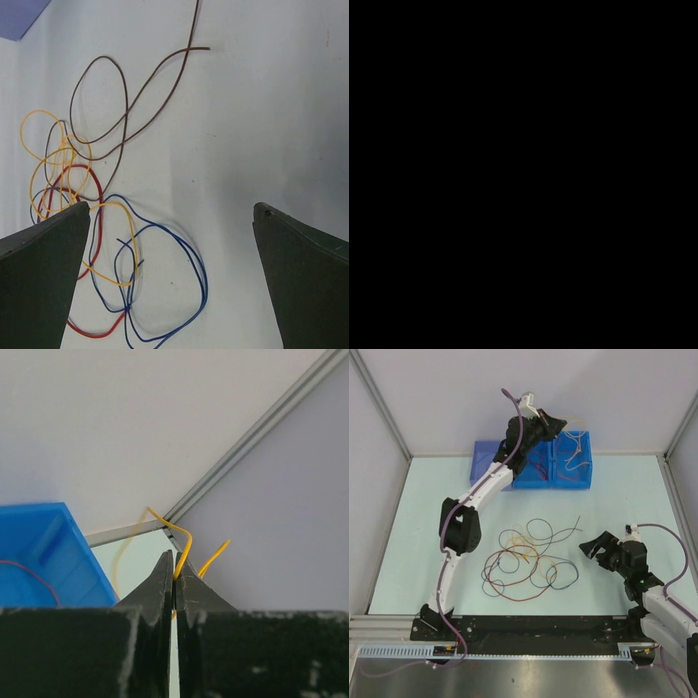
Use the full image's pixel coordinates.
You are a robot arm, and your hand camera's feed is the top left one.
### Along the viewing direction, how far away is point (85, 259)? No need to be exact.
33cm

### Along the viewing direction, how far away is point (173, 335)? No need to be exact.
23cm

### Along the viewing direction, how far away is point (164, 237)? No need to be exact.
24cm

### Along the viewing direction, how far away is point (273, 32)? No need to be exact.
17cm

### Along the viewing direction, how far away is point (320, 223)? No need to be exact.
15cm

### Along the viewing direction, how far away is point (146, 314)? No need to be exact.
26cm

